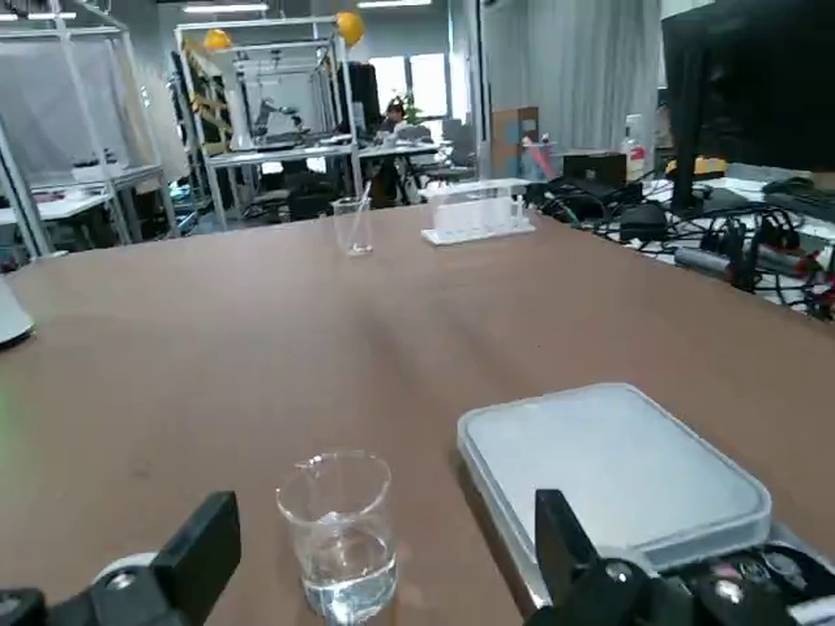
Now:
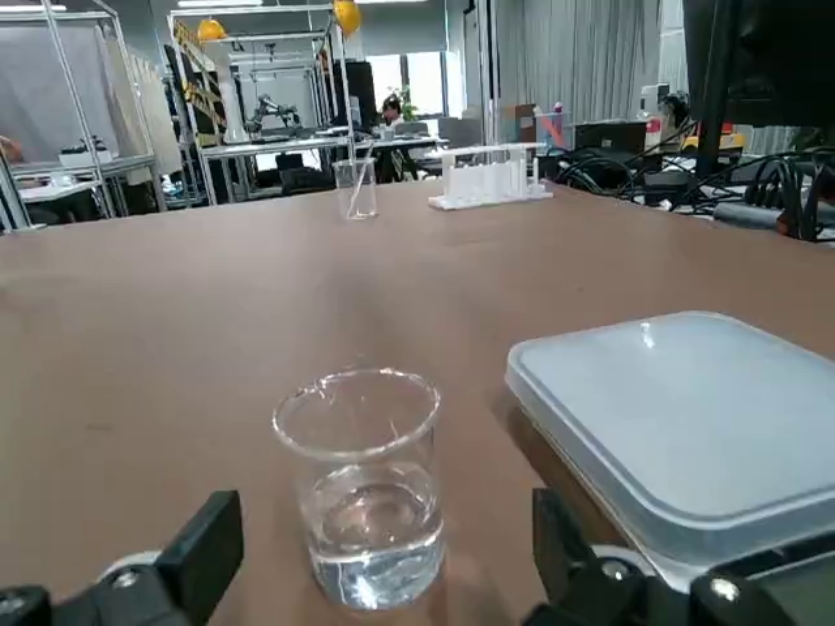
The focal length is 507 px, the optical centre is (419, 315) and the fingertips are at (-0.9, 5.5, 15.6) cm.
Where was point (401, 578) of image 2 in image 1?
[364, 600]
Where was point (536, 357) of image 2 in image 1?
[480, 427]
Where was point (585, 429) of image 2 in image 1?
[503, 495]
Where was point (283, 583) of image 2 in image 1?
[284, 601]
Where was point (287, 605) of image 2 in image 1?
[287, 618]
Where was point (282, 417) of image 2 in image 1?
[282, 490]
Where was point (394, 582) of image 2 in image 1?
[359, 603]
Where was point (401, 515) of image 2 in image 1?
[368, 554]
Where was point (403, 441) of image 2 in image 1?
[365, 510]
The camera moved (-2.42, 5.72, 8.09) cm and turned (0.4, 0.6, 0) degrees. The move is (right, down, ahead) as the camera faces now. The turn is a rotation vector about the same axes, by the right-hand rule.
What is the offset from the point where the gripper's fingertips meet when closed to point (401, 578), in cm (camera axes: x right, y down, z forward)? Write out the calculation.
Match in image 1: (364, 600)
Lens distortion: small
With the camera's turn undone = (364, 600) rotated by (-0.4, -0.6, 0) degrees = (358, 605)
Disparity in x = 358 - 401 = -43 px
Pixels from centre = 358 - 419 = -61 px
Depth = (focal length * move right - pixels from centre * move ahead) / disparity = (507 * (-2.42) - (-61) * 8.09) / (-43) = (-1226.94 - (-493.49)) / (-43) = -733.45 / (-43) = 17.1 cm
Right of the camera = (x - centre x) * depth / focal length = (401 - 419) * 17.1 / 507 = -0.6 cm
Down from the camera = (y - centre y) * depth / focal length = (578 - 315) * 17.1 / 507 = 8.9 cm
From the fingertips = (right, down, depth) - fingertips = (-0.6, 8.9, 17.1) - (-0.9, 5.5, 15.6) = (0.3, 3.4, 1.5) cm
Is that point where the fingertips would close? no
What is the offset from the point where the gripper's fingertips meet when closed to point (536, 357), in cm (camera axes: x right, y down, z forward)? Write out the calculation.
Match in image 1: (480, 427)
Lens distortion: small
With the camera's turn undone = (480, 427) rotated by (-0.4, -0.6, 0) degrees = (475, 431)
Disparity in y = 431 - 357 = 74 px
Pixels from centre = 431 - 315 = 116 px
Depth = (focal length * move down - pixels from centre * move ahead) / disparity = (507 * 5.72 - 116 * 8.09) / 74 = (2900.04 - 938.44) / 74 = 1961.6 / 74 = 26.5 cm
Right of the camera = (x - centre x) * depth / focal length = (536 - 419) * 26.5 / 507 = 6.1 cm
Down from the camera = (y - centre y) * depth / focal length = (357 - 315) * 26.5 / 507 = 2.2 cm
From the fingertips = (right, down, depth) - fingertips = (6.1, 2.2, 26.5) - (-0.9, 5.5, 15.6) = (7.0, -3.3, 10.9) cm
Is that point where the fingertips would close? no
